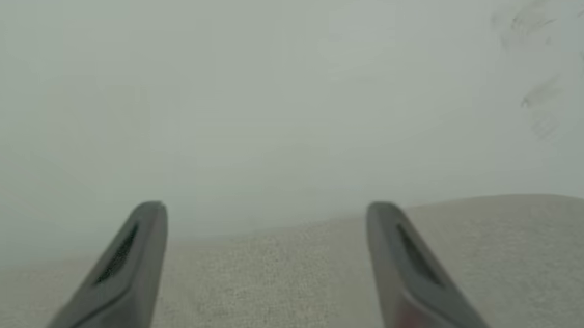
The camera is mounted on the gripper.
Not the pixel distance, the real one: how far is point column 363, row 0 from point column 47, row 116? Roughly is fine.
Roughly 36 cm
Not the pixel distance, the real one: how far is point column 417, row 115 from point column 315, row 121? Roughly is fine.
Roughly 12 cm
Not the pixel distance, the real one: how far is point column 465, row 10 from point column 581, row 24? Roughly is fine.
Roughly 14 cm
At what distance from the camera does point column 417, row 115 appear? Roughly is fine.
Roughly 59 cm
